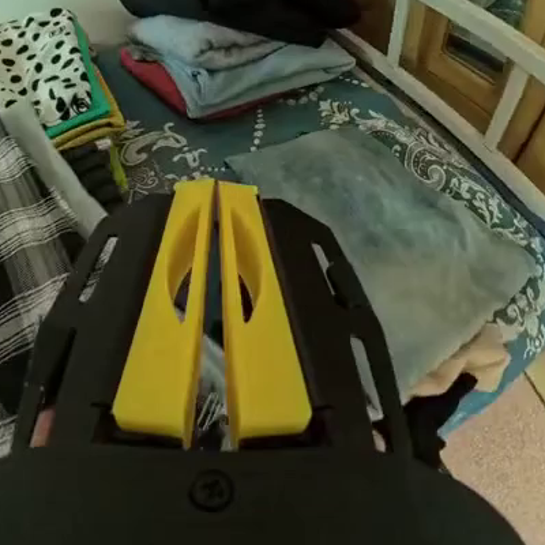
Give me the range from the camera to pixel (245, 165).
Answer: Approximately 443 mm
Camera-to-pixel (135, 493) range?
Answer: Approximately 49 mm
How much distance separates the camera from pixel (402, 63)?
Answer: Approximately 546 mm
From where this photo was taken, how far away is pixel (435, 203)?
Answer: Approximately 419 mm
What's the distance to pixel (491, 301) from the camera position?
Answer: Approximately 357 mm
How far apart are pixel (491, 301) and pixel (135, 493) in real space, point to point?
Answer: Approximately 389 mm
